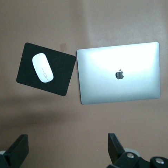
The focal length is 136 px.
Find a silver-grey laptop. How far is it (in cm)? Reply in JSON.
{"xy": [120, 73], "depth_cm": 51.1}
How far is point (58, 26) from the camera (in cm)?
50.7
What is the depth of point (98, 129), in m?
0.549
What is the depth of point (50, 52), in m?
0.519
